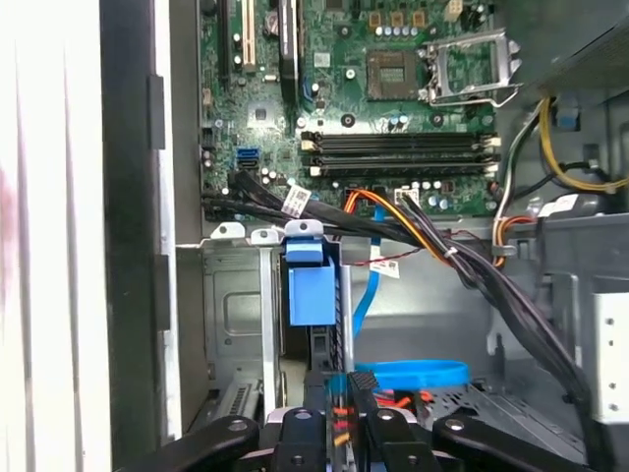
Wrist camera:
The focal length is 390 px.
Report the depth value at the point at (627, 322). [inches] 7.1
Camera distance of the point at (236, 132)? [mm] 315
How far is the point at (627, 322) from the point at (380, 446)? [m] 0.154
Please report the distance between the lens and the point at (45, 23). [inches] 12.9
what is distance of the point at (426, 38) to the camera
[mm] 324
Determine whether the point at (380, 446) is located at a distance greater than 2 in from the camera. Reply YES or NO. YES.
